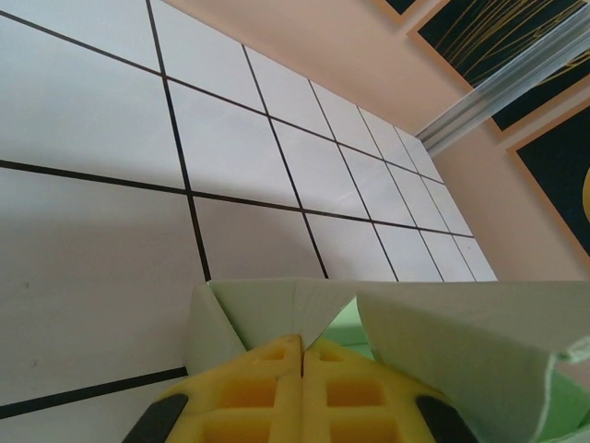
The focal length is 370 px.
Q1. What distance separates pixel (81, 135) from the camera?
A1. Approx. 19.0 centimetres

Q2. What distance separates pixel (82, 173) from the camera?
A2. Approx. 17.9 centimetres

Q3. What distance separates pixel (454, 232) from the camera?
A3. Approx. 51.3 centimetres

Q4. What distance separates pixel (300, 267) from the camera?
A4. Approx. 25.4 centimetres

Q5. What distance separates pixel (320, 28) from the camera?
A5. Approx. 42.0 centimetres

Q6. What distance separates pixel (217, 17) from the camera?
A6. Approx. 36.3 centimetres

